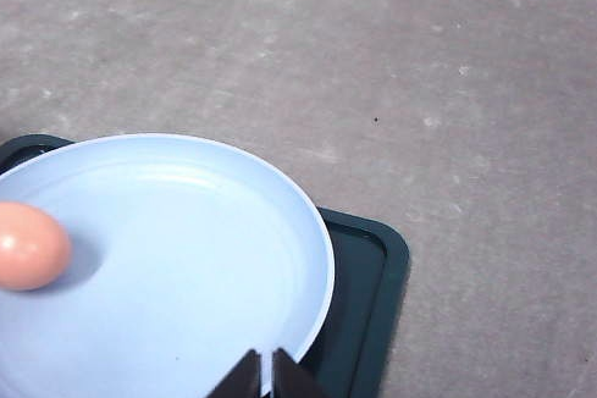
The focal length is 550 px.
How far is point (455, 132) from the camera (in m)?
0.401
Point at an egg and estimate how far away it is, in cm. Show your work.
Pixel: (12, 246)
Endpoints: (12, 202), (12, 289)
Span in pixels = 289 − 202 = 87 px
True span ≈ 4.4 cm
Depth = focal length × true span ÷ span in pixels = 550 × 4.4 ÷ 87 = 27.8 cm
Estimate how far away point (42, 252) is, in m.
0.264
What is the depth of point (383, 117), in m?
0.411
